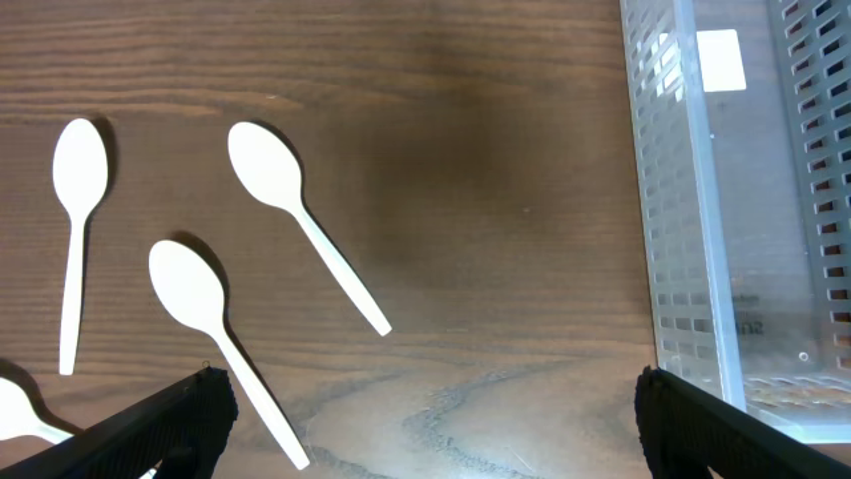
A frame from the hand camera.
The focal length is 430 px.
Q1. To extend this photo's scene beyond the white plastic utensil seen at (81, 170), continuing away from the gripper, should I add canvas on the right or left edge?
A1. Left

Q2. Which direction, right or left, do you sweep the white spoon seen at (263, 161) to get it closer to the gripper, as the camera sees it?
A2. Right

Q3. Which way should the white spoon seen at (263, 161) slide to get farther from the centre of the photo, left or right?
A3. Left

